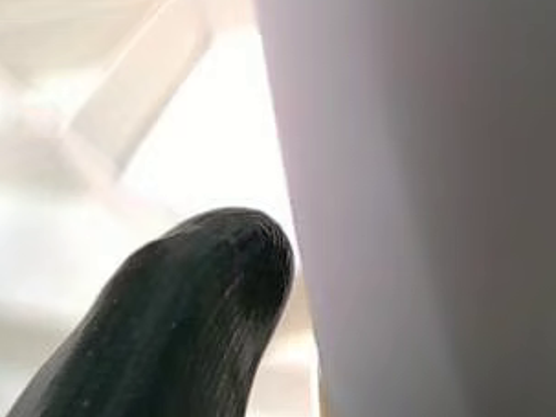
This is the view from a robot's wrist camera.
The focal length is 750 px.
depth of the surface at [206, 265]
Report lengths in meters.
0.08
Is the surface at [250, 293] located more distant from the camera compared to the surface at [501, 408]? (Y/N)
Y.
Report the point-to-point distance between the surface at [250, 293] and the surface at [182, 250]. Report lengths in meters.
0.01
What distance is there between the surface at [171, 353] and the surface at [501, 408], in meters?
0.03
